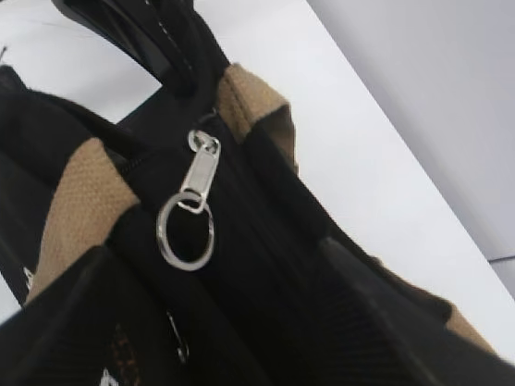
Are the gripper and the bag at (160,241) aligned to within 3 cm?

Yes

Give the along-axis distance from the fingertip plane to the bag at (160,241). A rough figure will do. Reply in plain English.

The forward distance from the fingertips along the approach axis to the bag at (160,241) is 0.02 m.

